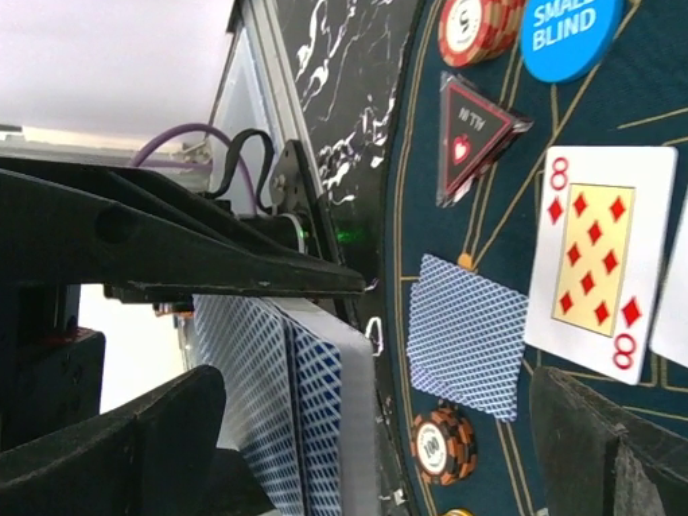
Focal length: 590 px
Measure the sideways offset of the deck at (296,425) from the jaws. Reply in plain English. The arm's lateral step to align the jaws with the deck at (296,425) is 0.8 in to the left.
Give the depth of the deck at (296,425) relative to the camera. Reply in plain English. In camera coordinates, the deck at (296,425) has a depth of 5.8 in.
